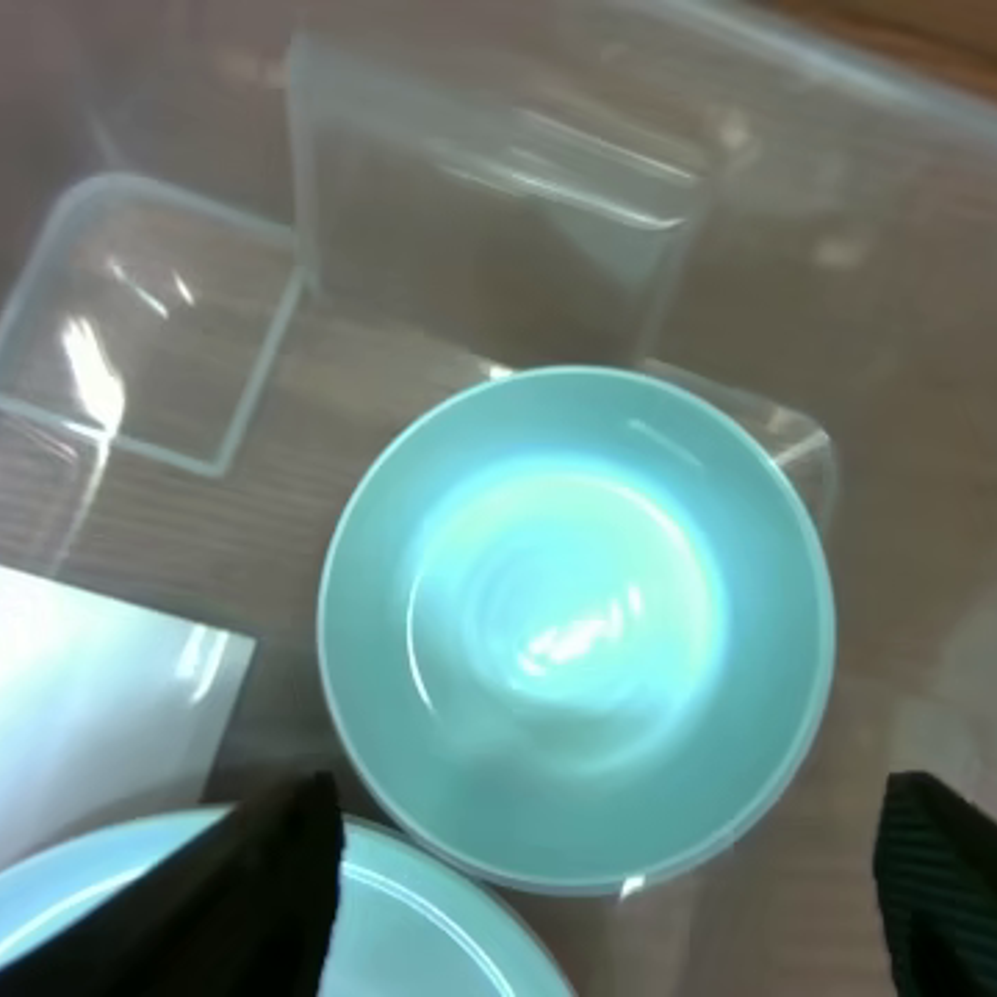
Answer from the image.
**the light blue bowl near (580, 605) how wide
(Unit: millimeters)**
119 mm

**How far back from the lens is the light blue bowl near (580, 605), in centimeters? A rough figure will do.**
25 cm

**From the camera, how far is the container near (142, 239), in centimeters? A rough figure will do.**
26 cm

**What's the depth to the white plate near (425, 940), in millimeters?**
222 mm

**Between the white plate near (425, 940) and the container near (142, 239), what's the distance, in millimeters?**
211 mm

